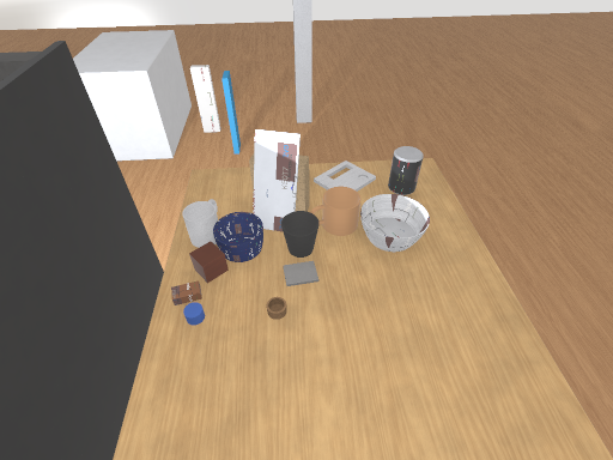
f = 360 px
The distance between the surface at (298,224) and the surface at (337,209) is 3.7 inches.
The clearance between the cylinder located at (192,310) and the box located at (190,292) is 0.9 inches.
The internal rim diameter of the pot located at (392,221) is 5.9 inches.
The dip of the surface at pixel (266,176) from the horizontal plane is 68 deg.
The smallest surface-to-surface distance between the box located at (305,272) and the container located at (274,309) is 1.7 inches.
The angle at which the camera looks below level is 43 deg.
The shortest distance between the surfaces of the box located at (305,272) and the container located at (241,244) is 2.6 inches.
